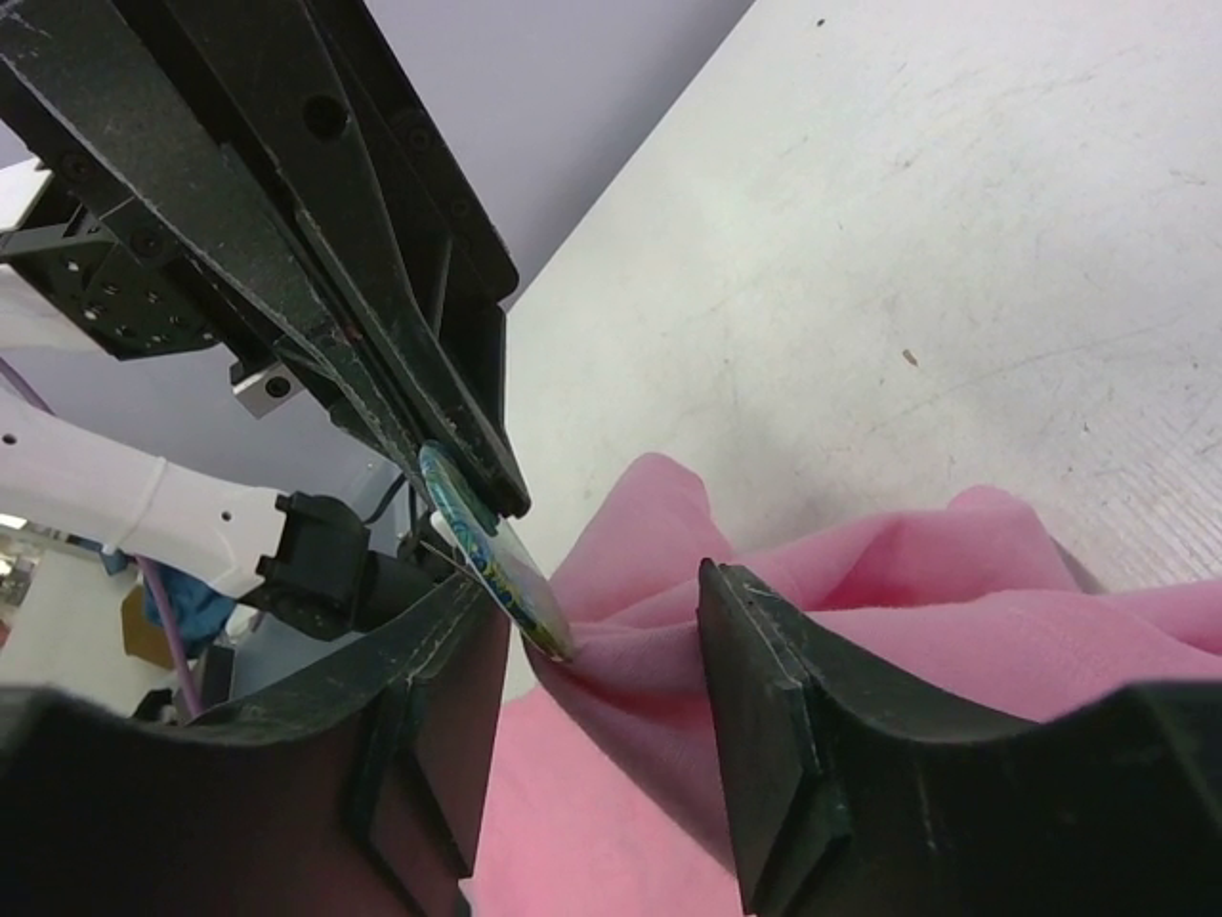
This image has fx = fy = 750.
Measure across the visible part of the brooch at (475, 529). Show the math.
Physical size ≈ 4.3 cm
Edges: (420, 460), (571, 649)
Apparent size = √((571 - 420)² + (649 - 460)²) = 242 px
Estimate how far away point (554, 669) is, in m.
0.139
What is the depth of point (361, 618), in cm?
55.3
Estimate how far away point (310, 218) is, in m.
0.138
